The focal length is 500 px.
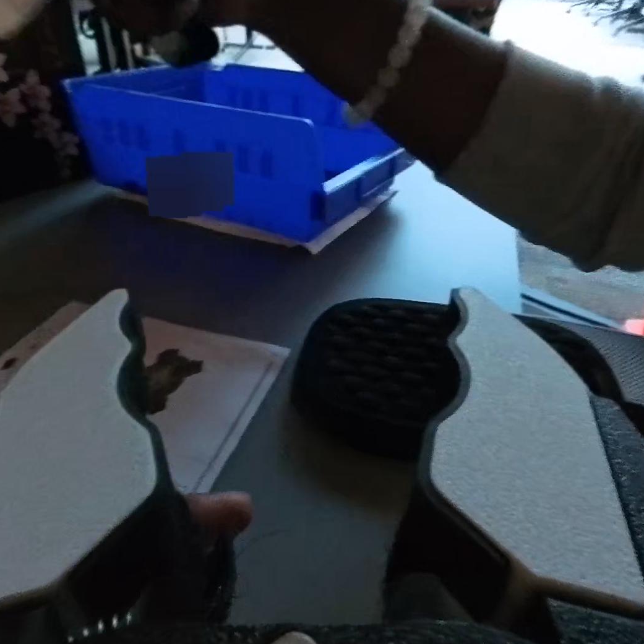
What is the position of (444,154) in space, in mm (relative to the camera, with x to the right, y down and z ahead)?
(69, -98, 292)

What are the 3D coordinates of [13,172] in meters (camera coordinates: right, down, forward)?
(-0.325, -0.159, 0.502)

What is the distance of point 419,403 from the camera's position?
27.0 centimetres

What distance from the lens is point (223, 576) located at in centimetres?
20.4

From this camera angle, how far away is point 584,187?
0.290 metres

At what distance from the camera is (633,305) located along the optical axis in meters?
1.583

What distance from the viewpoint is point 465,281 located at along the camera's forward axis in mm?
408

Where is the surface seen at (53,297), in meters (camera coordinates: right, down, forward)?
(-0.208, -0.021, 0.371)

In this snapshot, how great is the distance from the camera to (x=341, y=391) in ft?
0.908

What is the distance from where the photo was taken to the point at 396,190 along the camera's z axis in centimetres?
55.2

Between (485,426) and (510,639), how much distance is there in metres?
0.035

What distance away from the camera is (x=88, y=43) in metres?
3.757

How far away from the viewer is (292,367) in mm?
317
